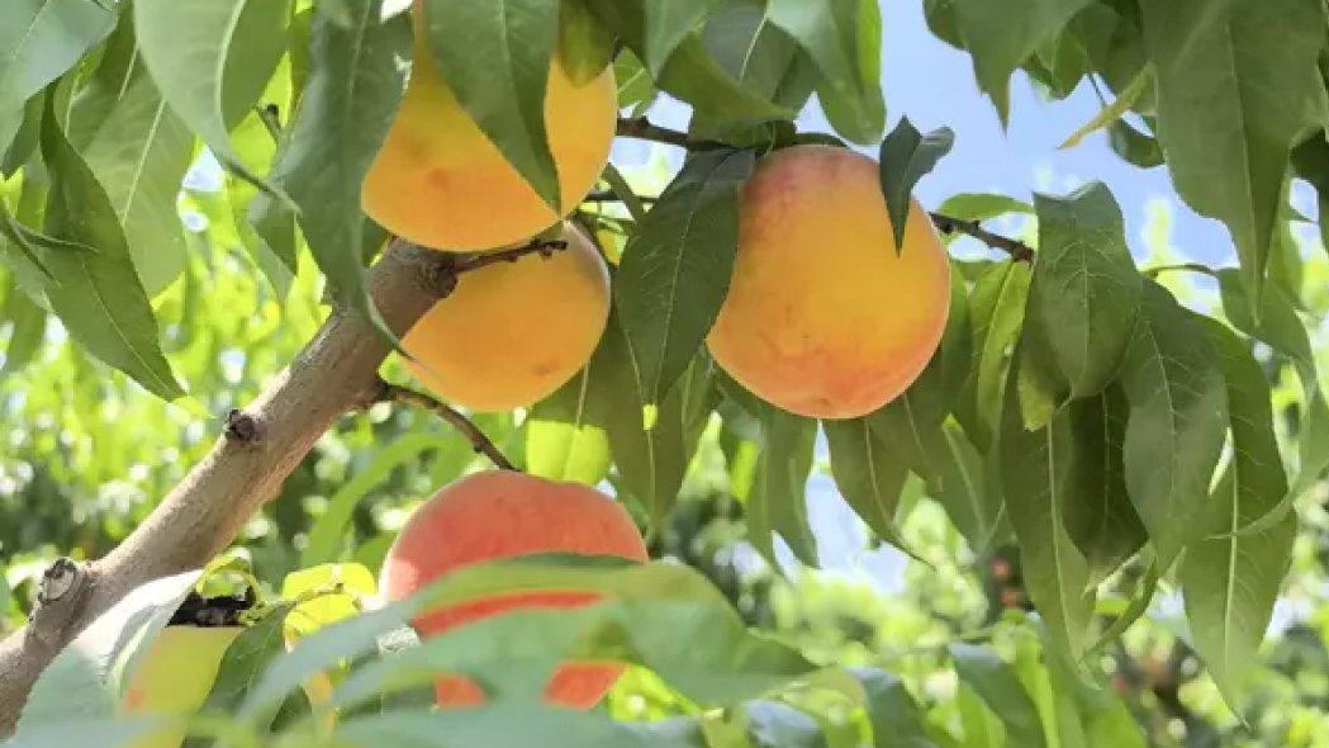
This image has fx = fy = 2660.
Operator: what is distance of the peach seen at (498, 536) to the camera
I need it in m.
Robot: roughly 0.828 meters
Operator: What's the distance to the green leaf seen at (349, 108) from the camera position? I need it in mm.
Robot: roughly 623 millimeters
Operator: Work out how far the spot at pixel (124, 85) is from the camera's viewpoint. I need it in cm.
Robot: roughly 73.8 centimeters
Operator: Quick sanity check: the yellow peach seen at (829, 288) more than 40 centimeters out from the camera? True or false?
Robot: true
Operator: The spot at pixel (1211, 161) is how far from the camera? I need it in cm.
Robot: roughly 64.5 centimeters
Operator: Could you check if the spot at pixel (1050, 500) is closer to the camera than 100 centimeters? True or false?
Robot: true
